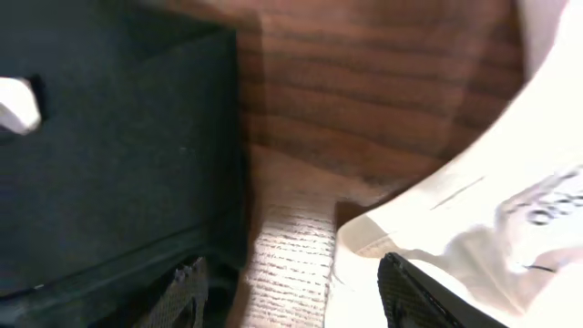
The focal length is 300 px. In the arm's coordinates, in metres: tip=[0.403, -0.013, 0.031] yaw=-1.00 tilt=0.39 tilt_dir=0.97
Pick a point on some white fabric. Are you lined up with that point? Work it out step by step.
White fabric: pixel (468, 244)
Spot straight below the gripper: (304, 231)
Gap right in the image ≈ 0.062 m
Gap up in the image ≈ 0.004 m
Image right, in the arm's axes = (cos(yaw), sin(yaw)) = (cos(-1.00), sin(-1.00)) = (0.540, -0.841)
Image up, in the arm's axes = (-sin(yaw), cos(yaw)) = (0.841, 0.540)
Move = gap right × image right + gap up × image up = 0.062 × (0.540, -0.841) + 0.004 × (0.841, 0.540) = (0.037, -0.050) m
Goal = tip + move = (0.403, -0.013) + (0.037, -0.050) = (0.440, -0.063) m
Length of the move = √(0.037² + (-0.050)²) = 0.062 m
Lined up (within 0.02 m)? 0.062 ≥ 0.02, so no
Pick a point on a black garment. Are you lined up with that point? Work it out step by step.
Black garment: pixel (122, 180)
Spot straight below the gripper: (304, 231)
Gap right in the image ≈ -0.087 m
Gap up in the image ≈ 0.020 m
Image right, in the arm's axes = (cos(yaw), sin(yaw)) = (cos(-1.00), sin(-1.00)) = (0.540, -0.841)
Image up, in the arm's axes = (-sin(yaw), cos(yaw)) = (0.841, 0.540)
Move = gap right × image right + gap up × image up = -0.087 × (0.540, -0.841) + 0.020 × (0.841, 0.540) = (-0.030, 0.084) m
Goal = tip + move = (0.403, -0.013) + (-0.030, 0.084) = (0.373, 0.071) m
Length of the move = √((-0.030)² + 0.084²) = 0.089 m
Lined up (within 0.02 m)? 0.089 ≥ 0.02, so no
